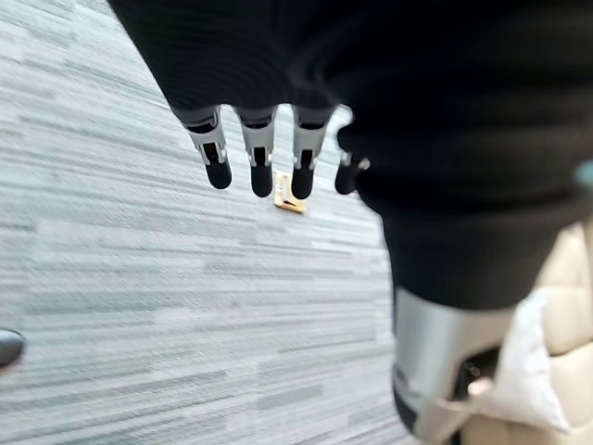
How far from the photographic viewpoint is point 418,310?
7.2 cm

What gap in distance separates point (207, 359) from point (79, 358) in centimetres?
22.6

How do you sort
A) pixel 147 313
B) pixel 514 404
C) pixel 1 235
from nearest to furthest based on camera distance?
pixel 1 235, pixel 147 313, pixel 514 404

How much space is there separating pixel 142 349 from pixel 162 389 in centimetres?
9.0

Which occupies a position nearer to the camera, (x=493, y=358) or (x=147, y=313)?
(x=493, y=358)

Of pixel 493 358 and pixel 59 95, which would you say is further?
pixel 59 95

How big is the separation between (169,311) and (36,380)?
0.708ft

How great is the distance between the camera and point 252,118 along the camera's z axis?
0.379 ft

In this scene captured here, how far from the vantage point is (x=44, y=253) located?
19.05 inches

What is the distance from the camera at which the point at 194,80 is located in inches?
3.27

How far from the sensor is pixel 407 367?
83mm

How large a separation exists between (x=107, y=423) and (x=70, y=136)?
513 mm

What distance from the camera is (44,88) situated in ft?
1.662

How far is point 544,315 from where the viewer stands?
0.945 metres

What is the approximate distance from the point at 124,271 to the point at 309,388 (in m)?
0.544

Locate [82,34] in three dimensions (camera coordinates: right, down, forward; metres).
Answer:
(-0.420, -0.391, 0.549)

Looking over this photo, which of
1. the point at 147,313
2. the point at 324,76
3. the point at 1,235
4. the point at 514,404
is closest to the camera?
the point at 324,76

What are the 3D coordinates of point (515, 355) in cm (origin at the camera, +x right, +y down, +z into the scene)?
(64.7, 35.3, 89.0)

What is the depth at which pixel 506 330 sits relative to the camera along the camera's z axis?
0.068 meters

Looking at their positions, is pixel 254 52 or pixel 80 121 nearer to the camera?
pixel 254 52

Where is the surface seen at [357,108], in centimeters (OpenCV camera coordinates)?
(1.2, -2.9, 6.4)

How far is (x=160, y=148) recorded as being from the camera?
614 millimetres
